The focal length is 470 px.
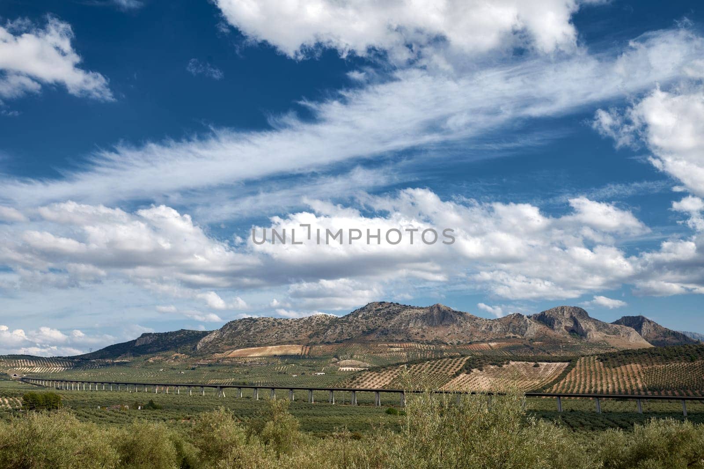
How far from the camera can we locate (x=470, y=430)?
1758cm

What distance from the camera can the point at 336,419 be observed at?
259 ft

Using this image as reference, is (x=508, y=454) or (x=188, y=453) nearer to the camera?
(x=508, y=454)

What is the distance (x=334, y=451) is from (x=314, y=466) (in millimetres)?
6614

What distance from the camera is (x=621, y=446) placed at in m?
33.1

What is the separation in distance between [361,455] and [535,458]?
10511mm

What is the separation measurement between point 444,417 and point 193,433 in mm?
32003

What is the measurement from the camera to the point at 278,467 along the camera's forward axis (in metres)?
23.9

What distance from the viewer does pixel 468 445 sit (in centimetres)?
1692

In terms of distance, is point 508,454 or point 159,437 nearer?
point 508,454

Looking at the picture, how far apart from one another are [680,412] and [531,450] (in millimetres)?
81539

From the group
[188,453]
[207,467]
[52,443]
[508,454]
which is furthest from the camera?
[188,453]

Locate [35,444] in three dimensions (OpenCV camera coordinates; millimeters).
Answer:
(-19329, 12832, 28578)

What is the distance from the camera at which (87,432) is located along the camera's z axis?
36.3 metres

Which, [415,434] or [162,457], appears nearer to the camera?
[415,434]

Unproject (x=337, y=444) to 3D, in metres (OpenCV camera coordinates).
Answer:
(-1.00, 14.64, 32.59)

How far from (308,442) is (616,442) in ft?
89.3

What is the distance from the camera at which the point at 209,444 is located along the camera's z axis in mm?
39375

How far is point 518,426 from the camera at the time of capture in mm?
17906

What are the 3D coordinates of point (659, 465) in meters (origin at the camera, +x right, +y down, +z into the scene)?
(18.91, 14.19, 28.72)

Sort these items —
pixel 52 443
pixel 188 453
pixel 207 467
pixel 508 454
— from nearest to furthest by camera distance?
1. pixel 508 454
2. pixel 52 443
3. pixel 207 467
4. pixel 188 453

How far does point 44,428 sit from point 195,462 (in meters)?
17.9

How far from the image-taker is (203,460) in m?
40.1
